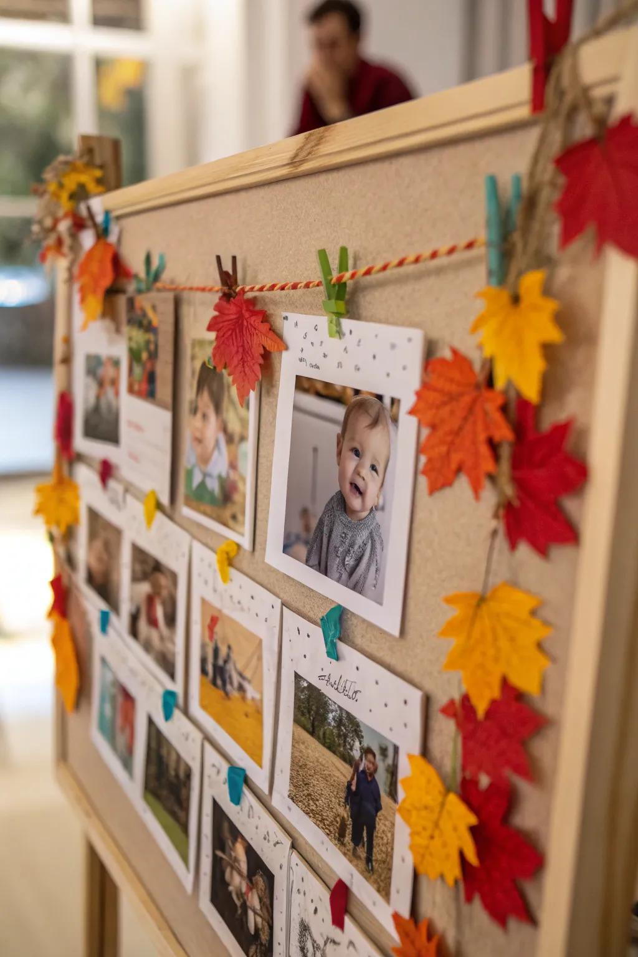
> Quick one: the wooden clothespin near (499, 226) or the blue washi tape piece near (332, 630), which is bigger?
A. the wooden clothespin B. the blue washi tape piece
A. the wooden clothespin
> What would a ruler say the polaroid-style photo near (346, 463) is, lengthwise?
A. 146 millimeters B. 262 millimeters
A. 146 millimeters
> distance from camera to the blue washi tape piece near (332, 630)?
A. 350 millimeters B. 640 millimeters
B. 640 millimeters
